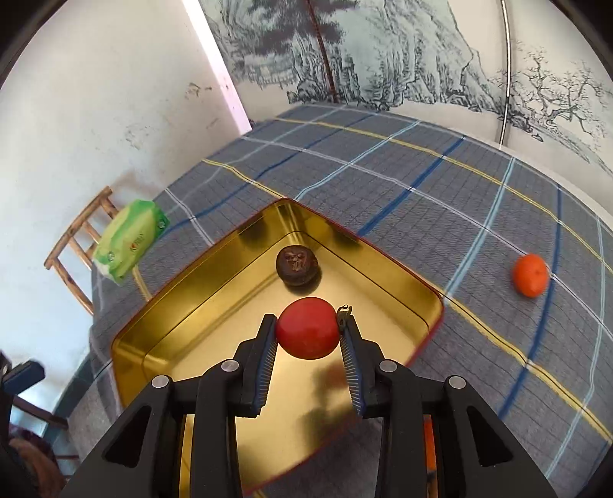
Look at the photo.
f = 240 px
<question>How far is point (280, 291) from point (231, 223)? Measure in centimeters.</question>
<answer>13.4 cm.</answer>
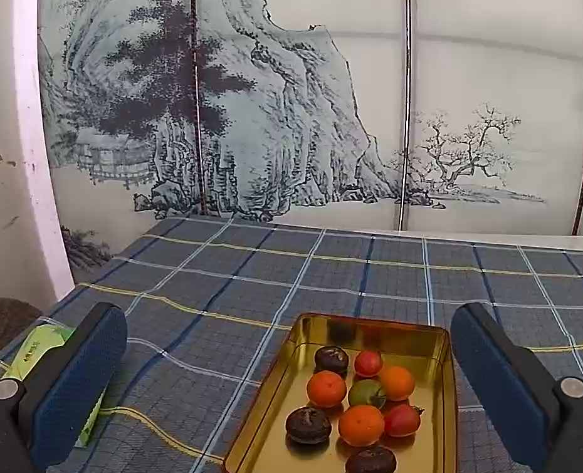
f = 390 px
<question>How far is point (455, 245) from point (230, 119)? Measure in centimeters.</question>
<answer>57.3 cm.</answer>
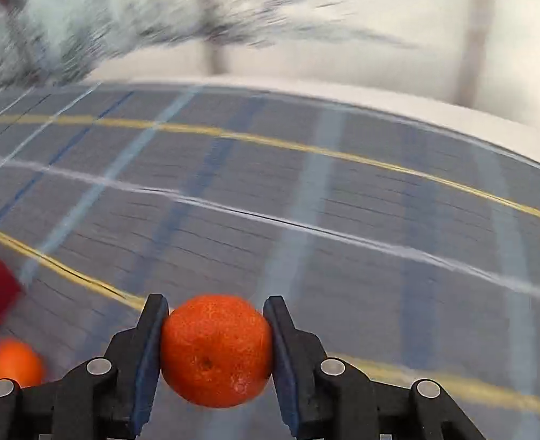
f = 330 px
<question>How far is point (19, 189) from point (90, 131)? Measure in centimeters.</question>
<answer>12.8 cm.</answer>
